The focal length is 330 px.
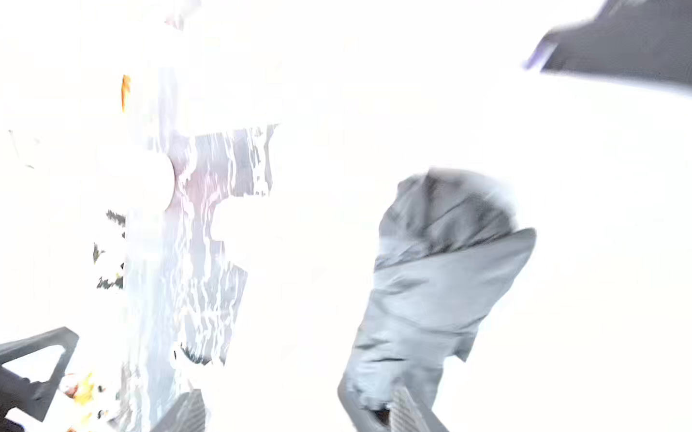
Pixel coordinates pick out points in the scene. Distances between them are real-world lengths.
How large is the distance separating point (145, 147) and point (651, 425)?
2.208ft

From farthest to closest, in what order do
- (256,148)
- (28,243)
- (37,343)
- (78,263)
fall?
(78,263) > (28,243) > (256,148) > (37,343)

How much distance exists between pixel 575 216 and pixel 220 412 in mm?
400

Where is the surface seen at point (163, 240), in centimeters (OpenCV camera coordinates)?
(-29.6, 3.8, 48.7)

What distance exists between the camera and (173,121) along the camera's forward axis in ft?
1.621

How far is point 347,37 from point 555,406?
0.979 feet

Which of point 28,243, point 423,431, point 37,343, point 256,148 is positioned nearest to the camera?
point 423,431

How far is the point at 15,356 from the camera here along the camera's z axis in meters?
0.187

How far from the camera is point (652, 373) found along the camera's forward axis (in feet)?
0.634

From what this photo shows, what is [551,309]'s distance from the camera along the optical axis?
0.217 metres

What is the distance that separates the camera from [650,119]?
0.202m

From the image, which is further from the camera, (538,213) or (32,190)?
(32,190)

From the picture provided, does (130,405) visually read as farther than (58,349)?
Yes

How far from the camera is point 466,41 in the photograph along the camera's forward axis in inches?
9.58

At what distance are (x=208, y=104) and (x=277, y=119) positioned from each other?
0.145m

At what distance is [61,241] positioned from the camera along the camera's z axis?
1.795 feet

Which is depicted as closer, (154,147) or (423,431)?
(423,431)

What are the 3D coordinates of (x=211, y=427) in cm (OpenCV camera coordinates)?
(-17.0, 24.8, 38.2)

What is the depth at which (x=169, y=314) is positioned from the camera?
46.3cm

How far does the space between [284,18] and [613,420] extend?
400 mm

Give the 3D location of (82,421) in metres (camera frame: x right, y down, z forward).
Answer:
(-0.521, 0.380, 0.564)

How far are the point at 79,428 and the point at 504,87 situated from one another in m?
0.847

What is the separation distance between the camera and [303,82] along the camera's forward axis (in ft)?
1.075
